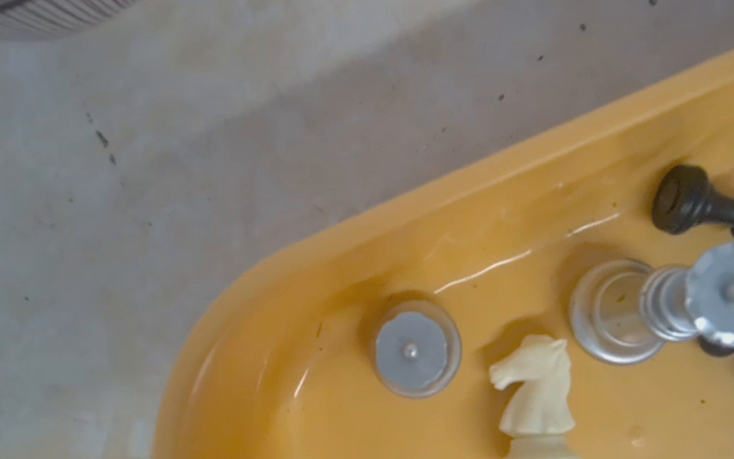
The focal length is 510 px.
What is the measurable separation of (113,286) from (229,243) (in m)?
0.044

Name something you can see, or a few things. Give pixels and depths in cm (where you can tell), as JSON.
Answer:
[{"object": "box", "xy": [223, 378]}, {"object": "cream knight", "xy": [536, 411], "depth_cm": 14.7}]

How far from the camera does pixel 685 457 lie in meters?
0.153

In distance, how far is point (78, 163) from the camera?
0.186m

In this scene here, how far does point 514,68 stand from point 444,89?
2.3 cm

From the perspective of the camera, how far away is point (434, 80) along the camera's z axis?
0.178 meters

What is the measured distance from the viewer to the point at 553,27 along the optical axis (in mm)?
177

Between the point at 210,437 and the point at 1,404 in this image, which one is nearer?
the point at 210,437

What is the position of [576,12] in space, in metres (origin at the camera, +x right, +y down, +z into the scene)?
(0.068, -0.064, 0.177)

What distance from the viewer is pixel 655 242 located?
16.2 cm

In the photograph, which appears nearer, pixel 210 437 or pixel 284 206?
pixel 210 437

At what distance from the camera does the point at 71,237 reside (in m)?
0.183

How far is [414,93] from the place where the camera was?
0.178 m

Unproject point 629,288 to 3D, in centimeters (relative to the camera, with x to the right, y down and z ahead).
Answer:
(7.2, 1.6, 14.1)

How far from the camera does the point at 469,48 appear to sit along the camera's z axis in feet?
0.585

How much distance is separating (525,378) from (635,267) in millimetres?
44

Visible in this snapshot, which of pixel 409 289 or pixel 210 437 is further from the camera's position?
pixel 409 289

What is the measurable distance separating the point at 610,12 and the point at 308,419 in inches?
6.19
